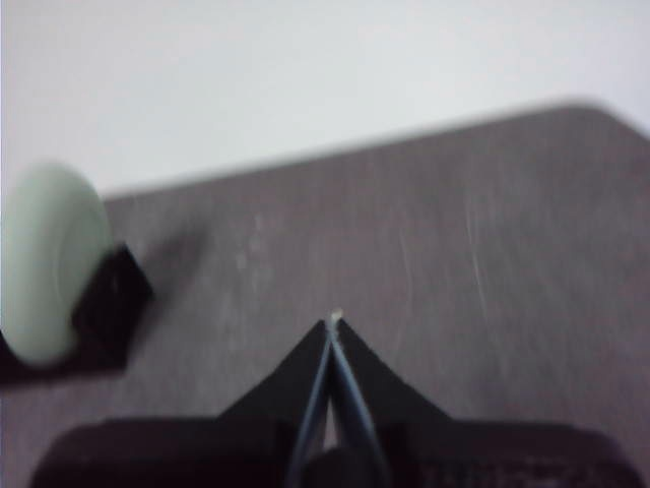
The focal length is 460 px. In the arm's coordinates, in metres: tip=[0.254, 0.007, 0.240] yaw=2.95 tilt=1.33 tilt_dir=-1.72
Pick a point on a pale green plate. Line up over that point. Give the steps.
Pale green plate: at (46, 262)
Spot straight below the gripper: below the image
Offset right in the image ≈ -0.243 m
Offset up in the image ≈ 0.192 m
Image right, in the arm's axes = (cos(yaw), sin(yaw)) = (cos(2.95), sin(2.95)) = (-0.982, 0.190)
Image up, in the arm's axes = (-sin(yaw), cos(yaw)) = (-0.190, -0.982)
Move = offset right × image right + offset up × image up = -0.243 × (-0.982, 0.190) + 0.192 × (-0.190, -0.982) = (0.202, -0.235) m
Goal = tip + move = (0.254, 0.007) + (0.202, -0.235) = (0.456, -0.228) m
Distance to move = √(0.202² + (-0.235)²) = 0.310 m
Lined up before moving (within 0.02 m)? 0.310 ≥ 0.02, so no
